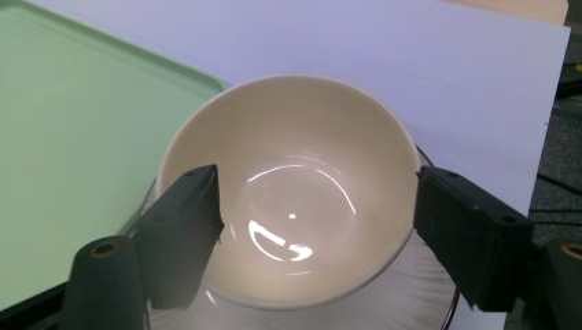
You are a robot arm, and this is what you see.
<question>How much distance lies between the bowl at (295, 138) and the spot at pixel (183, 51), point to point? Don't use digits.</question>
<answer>eight inches</answer>
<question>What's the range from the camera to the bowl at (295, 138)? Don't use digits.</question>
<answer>seven inches</answer>
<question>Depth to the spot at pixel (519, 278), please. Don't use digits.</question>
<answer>three inches</answer>
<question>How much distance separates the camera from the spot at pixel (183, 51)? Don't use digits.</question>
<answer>twelve inches</answer>
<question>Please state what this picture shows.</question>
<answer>The picture shows a glossy cream-coloured bowl between two black gripper fingers, above a clear, ridged dish on a white surface.</answer>
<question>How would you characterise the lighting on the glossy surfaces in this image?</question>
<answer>Bright, with visible reflected highlights</answer>
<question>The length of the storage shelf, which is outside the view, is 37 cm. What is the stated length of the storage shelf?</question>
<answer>37 cm</answer>
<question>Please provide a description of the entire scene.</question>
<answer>An empty cream bowl is positioned between two black gripper fingers, with a transparent, ridged dish beneath it. A pale green tray lies to the left on a white surface. Dark flooring with black cables is visible at the right edge.</answer>
